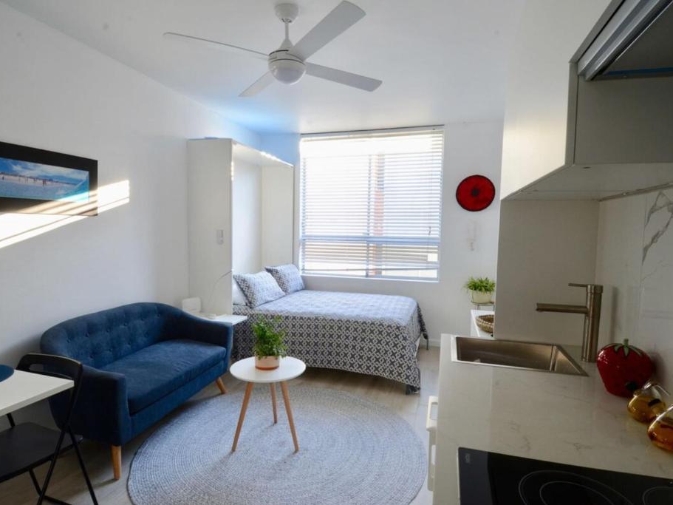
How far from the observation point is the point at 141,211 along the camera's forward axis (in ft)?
10.7

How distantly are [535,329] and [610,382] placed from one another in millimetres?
675

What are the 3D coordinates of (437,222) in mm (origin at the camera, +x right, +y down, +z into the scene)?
(1242, -363, 4834)

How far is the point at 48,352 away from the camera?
2.19m

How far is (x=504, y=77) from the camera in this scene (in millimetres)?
3144

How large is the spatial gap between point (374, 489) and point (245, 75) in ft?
10.1

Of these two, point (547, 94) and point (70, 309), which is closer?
point (547, 94)

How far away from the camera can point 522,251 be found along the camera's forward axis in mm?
2029

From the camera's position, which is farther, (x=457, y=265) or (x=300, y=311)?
(x=457, y=265)

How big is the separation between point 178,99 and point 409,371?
325cm

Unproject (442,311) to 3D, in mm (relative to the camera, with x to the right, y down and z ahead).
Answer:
(1284, 720, 4788)

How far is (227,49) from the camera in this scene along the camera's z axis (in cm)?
213

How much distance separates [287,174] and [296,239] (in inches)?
34.4

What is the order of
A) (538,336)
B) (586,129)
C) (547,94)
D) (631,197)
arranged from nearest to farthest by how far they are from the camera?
(586,129), (547,94), (631,197), (538,336)

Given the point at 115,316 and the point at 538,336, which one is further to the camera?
the point at 115,316

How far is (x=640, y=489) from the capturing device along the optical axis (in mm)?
849

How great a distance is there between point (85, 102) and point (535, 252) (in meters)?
3.05

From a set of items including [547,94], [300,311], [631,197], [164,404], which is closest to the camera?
[547,94]

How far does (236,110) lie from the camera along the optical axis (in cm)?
415

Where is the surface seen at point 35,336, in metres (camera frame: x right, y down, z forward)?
(-1.89, 0.53, 2.40)

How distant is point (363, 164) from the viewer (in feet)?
16.5

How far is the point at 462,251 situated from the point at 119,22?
3.95 meters

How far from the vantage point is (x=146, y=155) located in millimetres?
3288
